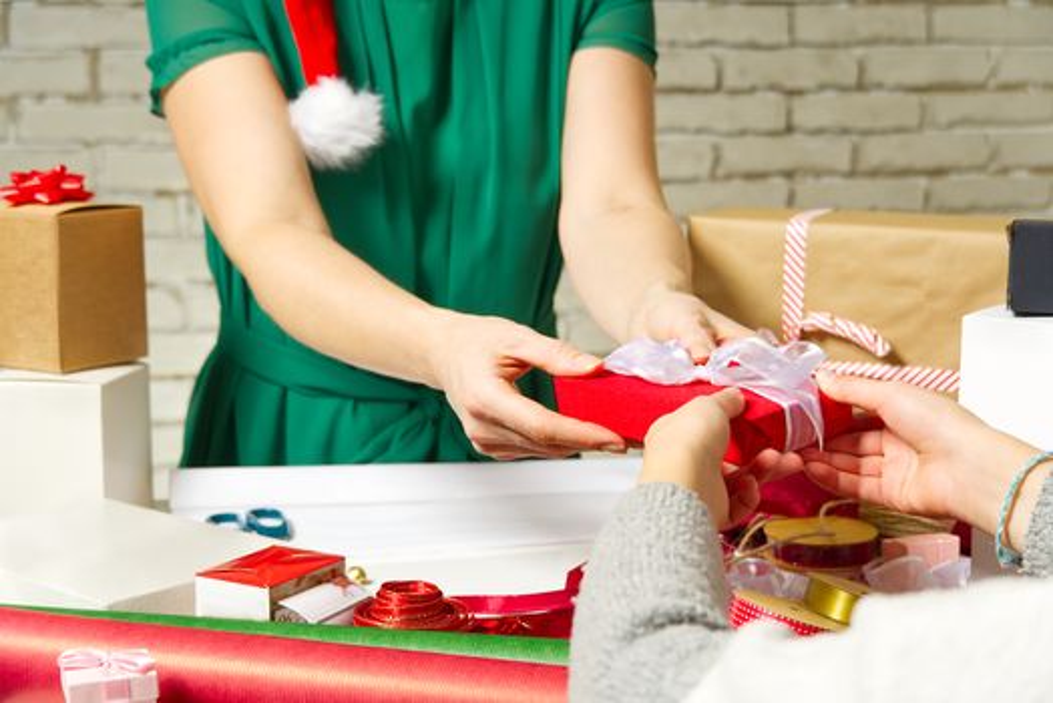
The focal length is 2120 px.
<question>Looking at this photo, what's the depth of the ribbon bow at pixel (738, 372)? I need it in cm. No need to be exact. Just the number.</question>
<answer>161</answer>
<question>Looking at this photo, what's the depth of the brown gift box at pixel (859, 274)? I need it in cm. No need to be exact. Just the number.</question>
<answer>204</answer>
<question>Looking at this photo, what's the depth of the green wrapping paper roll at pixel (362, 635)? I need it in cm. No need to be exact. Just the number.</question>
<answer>142</answer>
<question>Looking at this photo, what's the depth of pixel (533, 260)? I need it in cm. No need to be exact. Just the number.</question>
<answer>219</answer>
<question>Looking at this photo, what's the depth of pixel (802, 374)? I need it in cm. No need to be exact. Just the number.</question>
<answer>163</answer>
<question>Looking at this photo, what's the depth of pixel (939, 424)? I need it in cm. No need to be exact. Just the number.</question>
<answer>158</answer>
